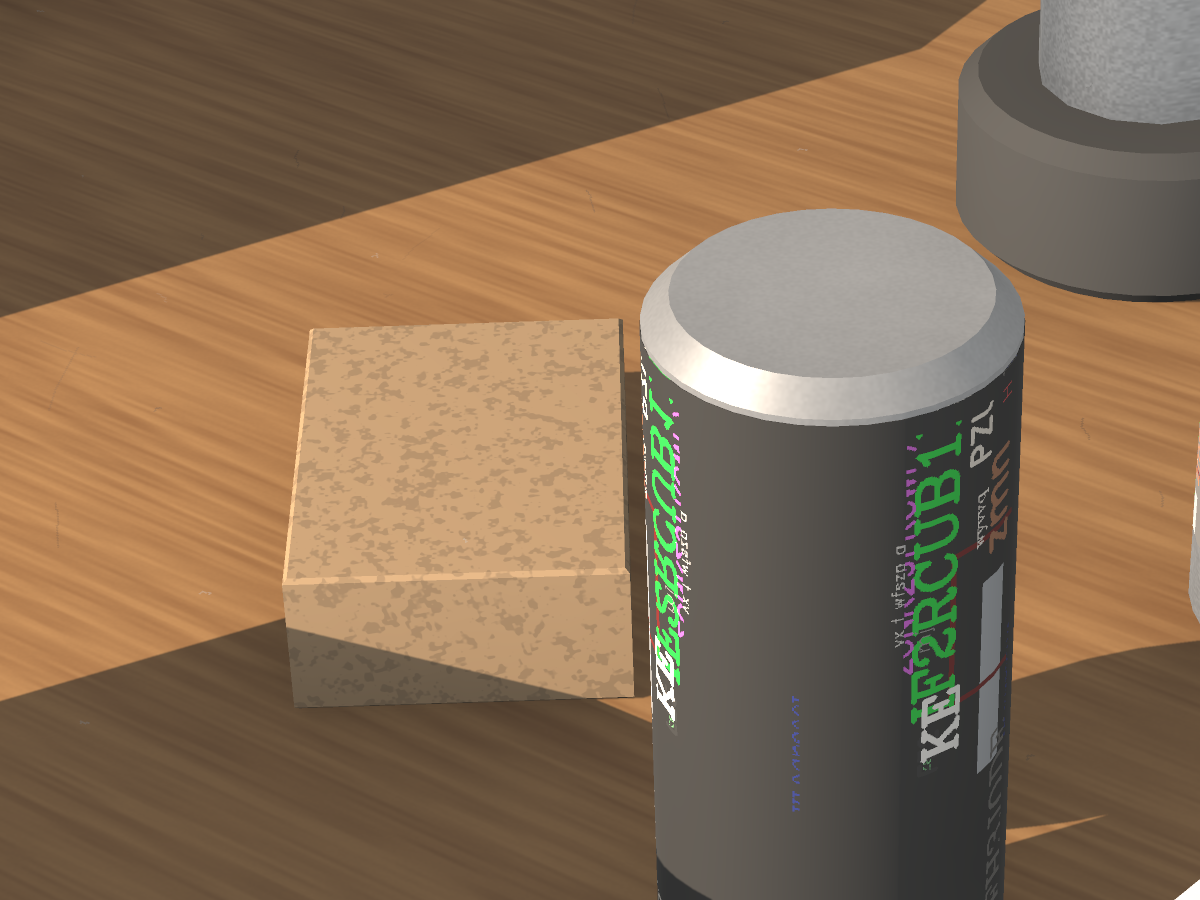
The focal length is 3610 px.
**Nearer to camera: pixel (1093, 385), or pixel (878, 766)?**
Pixel (878, 766)

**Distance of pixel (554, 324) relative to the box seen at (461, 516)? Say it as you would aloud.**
Seven centimetres

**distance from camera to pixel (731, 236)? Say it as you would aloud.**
Fifty-one centimetres

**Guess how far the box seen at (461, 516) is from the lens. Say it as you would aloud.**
Sixty-four centimetres

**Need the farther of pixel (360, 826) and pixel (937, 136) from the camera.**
Pixel (937, 136)

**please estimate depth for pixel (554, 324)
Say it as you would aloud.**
Sixty-nine centimetres

